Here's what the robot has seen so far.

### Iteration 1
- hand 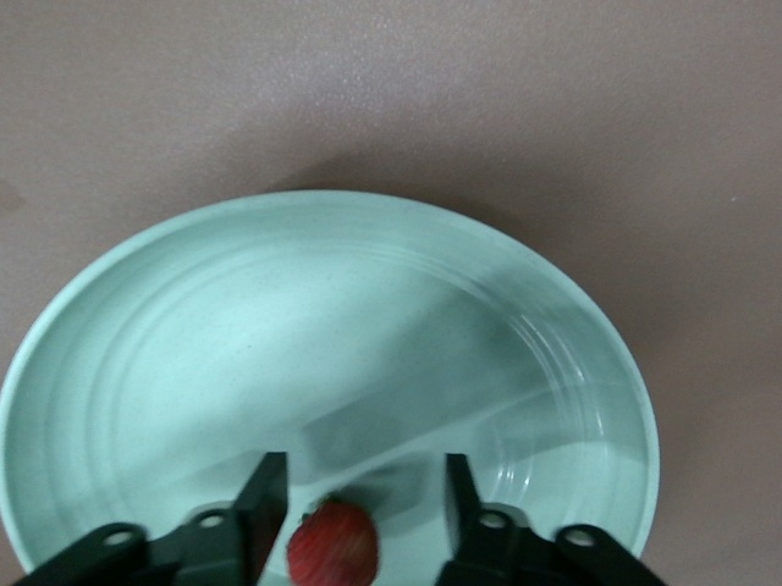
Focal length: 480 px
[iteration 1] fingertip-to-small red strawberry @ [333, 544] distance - 25 mm

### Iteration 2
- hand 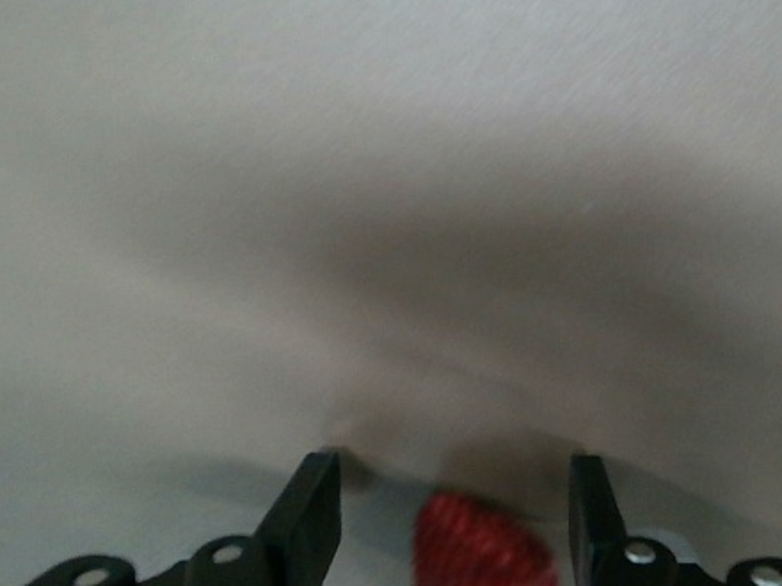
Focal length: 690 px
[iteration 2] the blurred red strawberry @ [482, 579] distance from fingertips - 26 mm
